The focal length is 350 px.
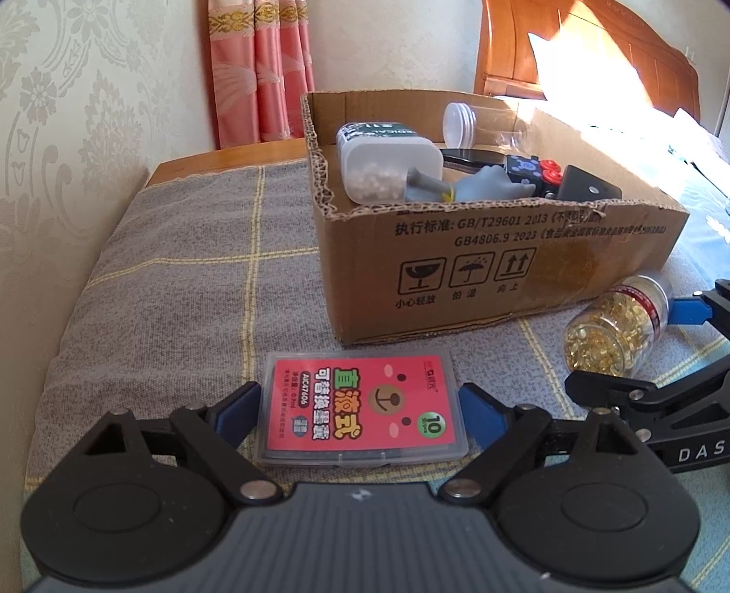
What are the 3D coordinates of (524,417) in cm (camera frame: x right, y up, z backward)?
(4.5, -3.4, -8.7)

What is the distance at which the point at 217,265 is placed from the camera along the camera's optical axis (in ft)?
0.692

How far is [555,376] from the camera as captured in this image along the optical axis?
0.162m

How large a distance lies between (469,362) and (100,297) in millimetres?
235

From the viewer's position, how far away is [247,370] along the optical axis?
162 mm

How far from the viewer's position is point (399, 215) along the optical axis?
0.398 ft

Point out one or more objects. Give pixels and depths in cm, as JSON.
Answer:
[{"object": "ink-cartridge case", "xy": [361, 406], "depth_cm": 14.2}, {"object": "cardboard box", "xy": [504, 262], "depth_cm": 15.1}]

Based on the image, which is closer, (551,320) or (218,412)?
(218,412)

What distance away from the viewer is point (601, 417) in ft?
0.260

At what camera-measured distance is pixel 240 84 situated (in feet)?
2.053

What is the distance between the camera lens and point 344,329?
0.526 ft

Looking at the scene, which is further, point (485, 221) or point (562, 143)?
point (562, 143)

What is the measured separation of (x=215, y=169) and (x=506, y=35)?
4.116 feet

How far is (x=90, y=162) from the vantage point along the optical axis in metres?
0.217

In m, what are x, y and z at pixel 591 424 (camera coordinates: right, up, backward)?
(0.064, -0.036, -0.078)

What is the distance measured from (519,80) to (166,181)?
4.339ft

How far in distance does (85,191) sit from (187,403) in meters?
0.218

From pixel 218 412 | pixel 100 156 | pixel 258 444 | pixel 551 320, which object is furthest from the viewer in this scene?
pixel 100 156
